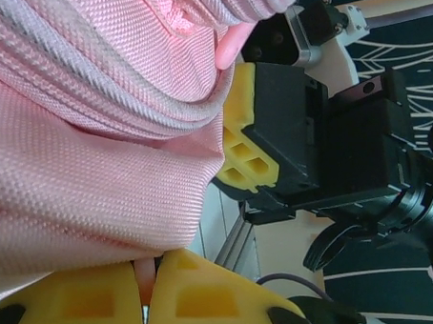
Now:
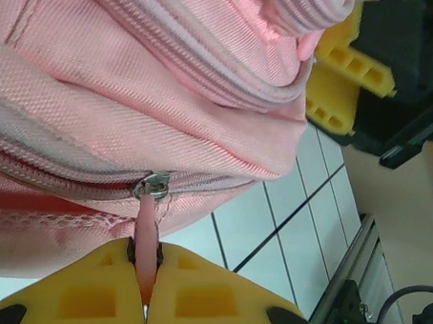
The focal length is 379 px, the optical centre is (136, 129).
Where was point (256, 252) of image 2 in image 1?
hidden
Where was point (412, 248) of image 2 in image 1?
[278, 234]
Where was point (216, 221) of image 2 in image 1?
hidden
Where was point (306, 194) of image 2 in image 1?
hidden
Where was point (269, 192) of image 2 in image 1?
hidden
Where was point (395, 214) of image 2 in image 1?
hidden
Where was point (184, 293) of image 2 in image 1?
on the gripper
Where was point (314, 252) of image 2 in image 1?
[196, 250]
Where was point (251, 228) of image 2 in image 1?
hidden
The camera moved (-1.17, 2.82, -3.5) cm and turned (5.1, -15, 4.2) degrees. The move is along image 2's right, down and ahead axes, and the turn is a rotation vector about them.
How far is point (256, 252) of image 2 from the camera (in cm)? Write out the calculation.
Match in image 1: hidden, so can't triangulate
Estimated depth: about 32.5 cm
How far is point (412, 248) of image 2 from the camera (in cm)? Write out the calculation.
Match in image 1: (278, 234)
Lens distortion: small
Corrected for the turn = (278, 234) rotated by (-5.1, 15, -4.2) degrees = (425, 274)
Parallax in y = 274 - 248 = 26 px
Pixels from centre = 274 - 129 = 145 px
Depth = (focal length * move down - pixels from centre * move ahead) / parallax = (379 * 2.82 - 145 * (-3.5)) / 26 = (1068.78 - (-507.5)) / 26 = 1576.28 / 26 = 60.6 cm
